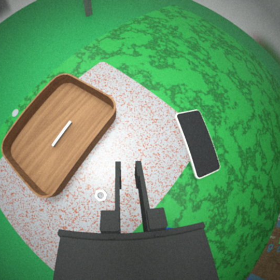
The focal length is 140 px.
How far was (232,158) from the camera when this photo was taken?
0.984ft

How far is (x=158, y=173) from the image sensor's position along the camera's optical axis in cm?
26.2

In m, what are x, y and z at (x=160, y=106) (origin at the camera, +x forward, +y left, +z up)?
(0.305, -0.046, 0.073)

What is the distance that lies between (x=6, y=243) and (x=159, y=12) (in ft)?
6.149

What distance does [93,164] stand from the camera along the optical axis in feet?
0.815

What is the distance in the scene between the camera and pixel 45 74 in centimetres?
104.3

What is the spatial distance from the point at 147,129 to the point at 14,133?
0.945 ft

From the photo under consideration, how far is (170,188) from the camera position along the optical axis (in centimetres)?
25.9

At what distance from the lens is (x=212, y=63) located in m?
0.395

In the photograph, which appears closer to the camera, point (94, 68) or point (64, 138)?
point (64, 138)

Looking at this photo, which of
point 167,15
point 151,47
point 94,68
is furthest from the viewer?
point 167,15

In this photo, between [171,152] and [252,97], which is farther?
[252,97]

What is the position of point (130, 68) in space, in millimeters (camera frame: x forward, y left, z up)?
(331, 19, 181)

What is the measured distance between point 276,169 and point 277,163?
0.089 ft

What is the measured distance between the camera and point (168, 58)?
1.196ft

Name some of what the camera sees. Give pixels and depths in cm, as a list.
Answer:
- coin (15, 113): 25.0 cm
- phone (197, 143): 28.3 cm
- nut (98, 197): 22.3 cm
- tray (46, 126): 25.1 cm

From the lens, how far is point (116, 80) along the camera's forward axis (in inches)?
12.22

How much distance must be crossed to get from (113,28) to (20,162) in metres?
1.838
